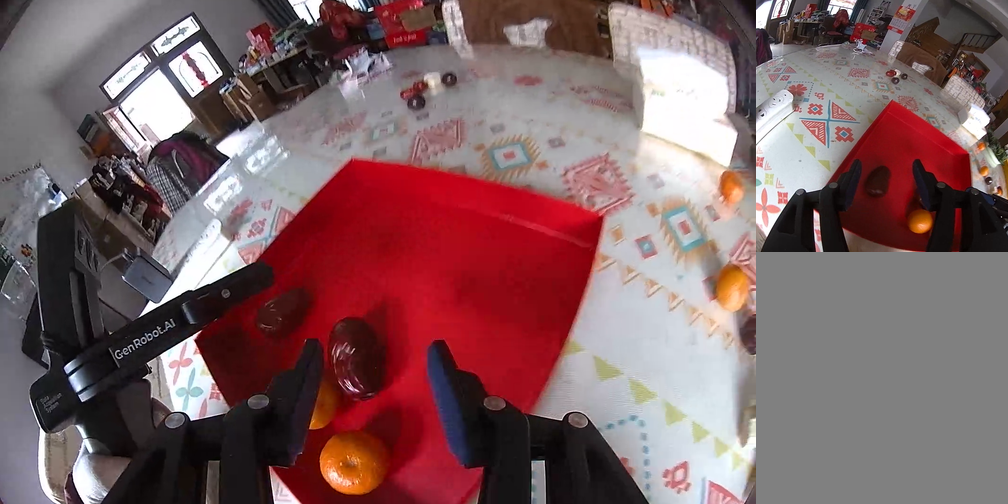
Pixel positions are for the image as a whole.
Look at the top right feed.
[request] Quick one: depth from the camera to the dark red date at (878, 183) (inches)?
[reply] The depth is 5.2 in.
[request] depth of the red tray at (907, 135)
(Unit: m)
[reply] The camera is 0.238 m from the red tray at (907, 135).
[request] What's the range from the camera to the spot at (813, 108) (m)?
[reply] Estimated at 0.198 m.
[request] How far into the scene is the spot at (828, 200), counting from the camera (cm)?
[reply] The spot at (828, 200) sits about 5.9 cm away.
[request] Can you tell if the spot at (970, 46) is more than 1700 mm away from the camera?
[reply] Yep.
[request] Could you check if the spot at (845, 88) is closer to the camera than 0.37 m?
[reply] Yep.
